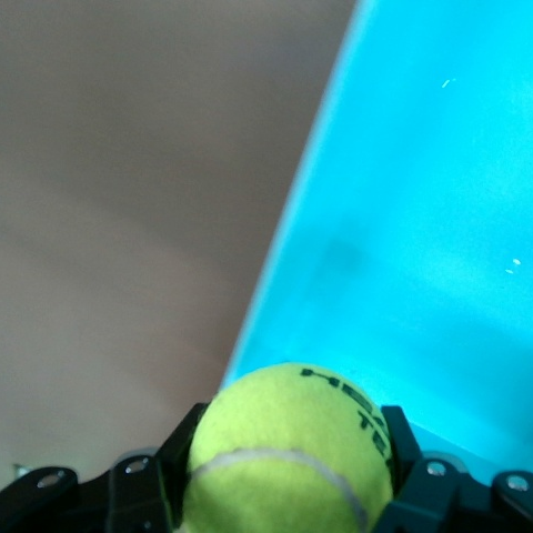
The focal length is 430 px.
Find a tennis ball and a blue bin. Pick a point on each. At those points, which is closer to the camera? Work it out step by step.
Tennis ball: pixel (290, 455), depth ≈ 10.9 cm
Blue bin: pixel (475, 258), depth ≈ 26.8 cm
Comparison: 10.9 < 26.8
Closer to the camera: tennis ball
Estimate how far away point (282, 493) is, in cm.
10.6
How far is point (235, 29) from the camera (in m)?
0.24
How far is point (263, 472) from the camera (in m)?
0.11
